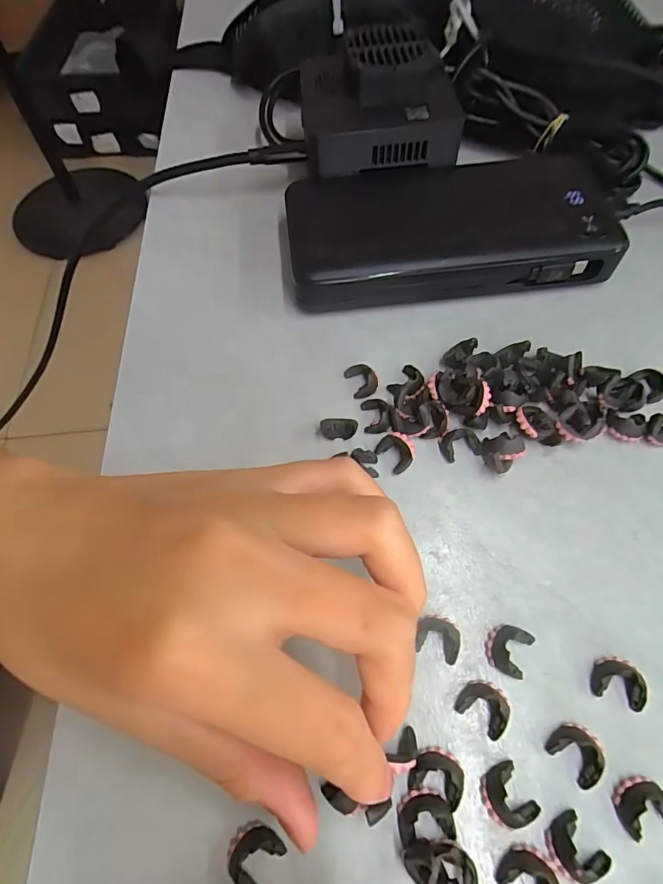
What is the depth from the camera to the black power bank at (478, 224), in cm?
24.1
